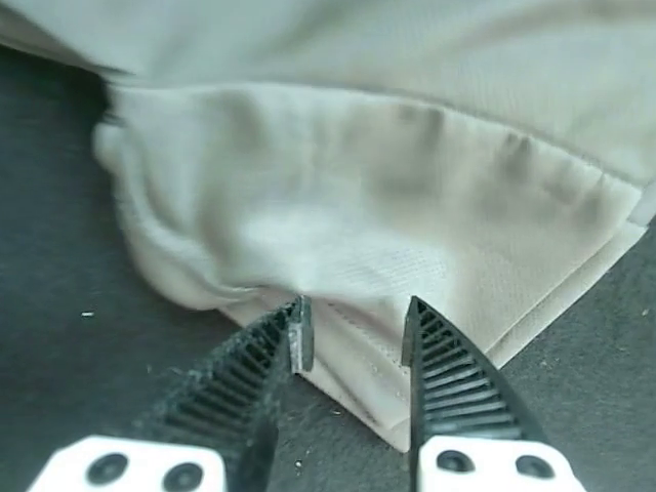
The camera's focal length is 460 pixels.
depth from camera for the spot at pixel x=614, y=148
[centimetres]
Estimated at 14.3 centimetres.
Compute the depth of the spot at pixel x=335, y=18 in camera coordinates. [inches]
Roughly 5.2 inches from the viewpoint.
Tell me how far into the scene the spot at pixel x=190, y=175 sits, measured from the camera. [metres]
That's 0.139 metres.
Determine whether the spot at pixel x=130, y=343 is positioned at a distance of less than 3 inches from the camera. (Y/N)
N
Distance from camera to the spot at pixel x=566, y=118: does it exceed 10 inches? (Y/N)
N
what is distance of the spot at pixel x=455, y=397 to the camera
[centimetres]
10.4 centimetres, roughly.
